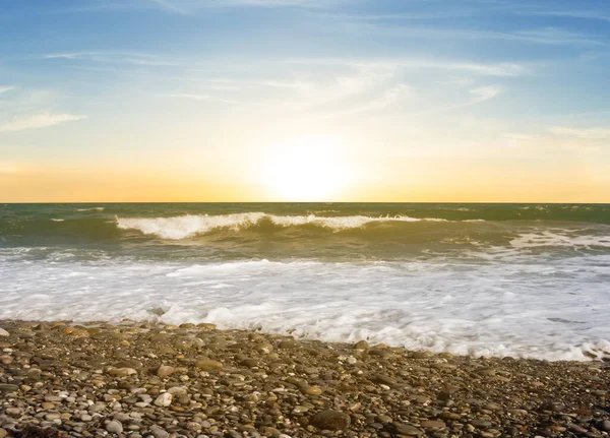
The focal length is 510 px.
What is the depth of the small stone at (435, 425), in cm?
346.1
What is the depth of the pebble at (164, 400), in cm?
368.8
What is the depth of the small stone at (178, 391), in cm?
390.0
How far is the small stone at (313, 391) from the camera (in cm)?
400.4
